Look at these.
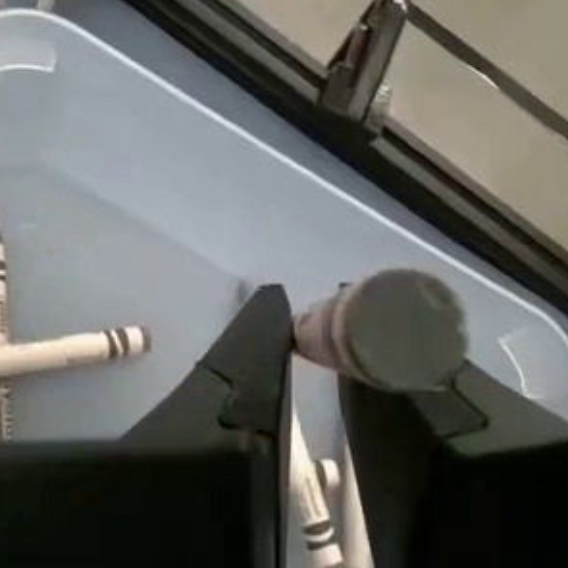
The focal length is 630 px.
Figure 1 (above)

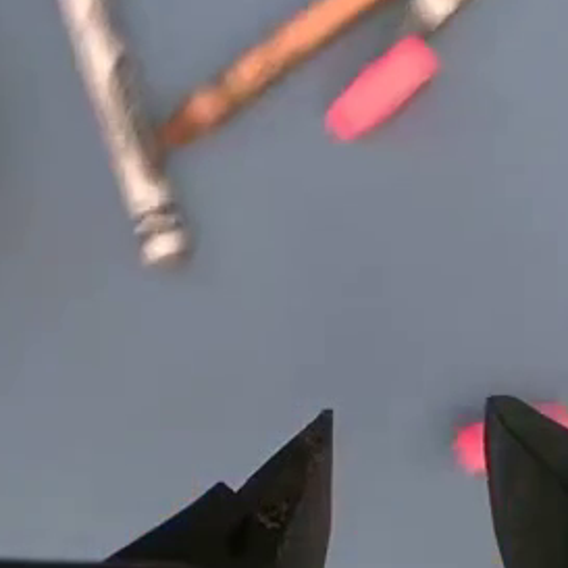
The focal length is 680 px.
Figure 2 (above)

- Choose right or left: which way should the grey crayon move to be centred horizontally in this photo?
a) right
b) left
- a) right
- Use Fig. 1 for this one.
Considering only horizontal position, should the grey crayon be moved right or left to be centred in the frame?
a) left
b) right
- a) left
